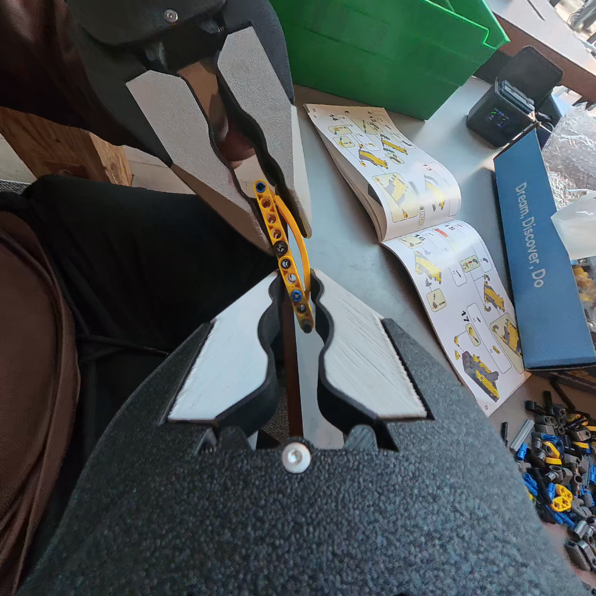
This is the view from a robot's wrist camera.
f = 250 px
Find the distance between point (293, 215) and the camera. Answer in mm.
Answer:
132 mm.
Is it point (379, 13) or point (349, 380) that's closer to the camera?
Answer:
Point (349, 380).
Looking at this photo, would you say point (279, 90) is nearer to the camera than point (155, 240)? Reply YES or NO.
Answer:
YES.
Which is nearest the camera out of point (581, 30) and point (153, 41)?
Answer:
Point (153, 41).
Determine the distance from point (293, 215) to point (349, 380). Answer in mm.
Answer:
91 mm.
